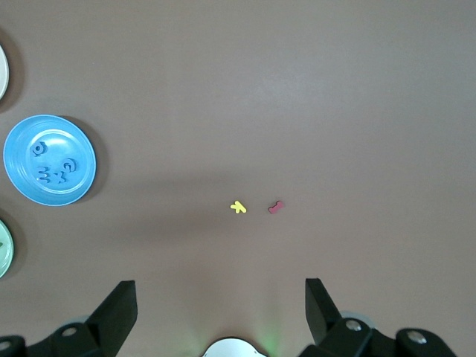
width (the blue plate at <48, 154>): 19.8 centimeters.
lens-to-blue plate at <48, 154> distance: 62.8 centimeters.
